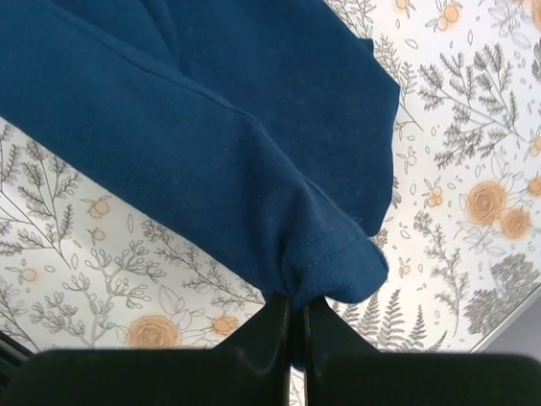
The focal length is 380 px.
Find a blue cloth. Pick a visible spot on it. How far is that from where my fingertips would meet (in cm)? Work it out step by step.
Where the fingertips would meet: at (298, 283), depth ≈ 14.9 cm
Blue cloth: at (236, 117), depth ≈ 20.1 cm
Forward = object depth - fingertip depth = 20.1 - 14.9 = 5.2 cm
Right of the fingertips ≈ -3.3 cm
Down from the fingertips ≈ -8.1 cm
Distance = sqrt(forward^2 + right^2 + down^2) = sqrt(5.2^2 + (-3.3)^2 + (-8.1)^2) = 10.2 cm
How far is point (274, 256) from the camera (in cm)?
16.3
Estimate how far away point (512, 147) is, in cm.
32.7
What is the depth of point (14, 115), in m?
0.204
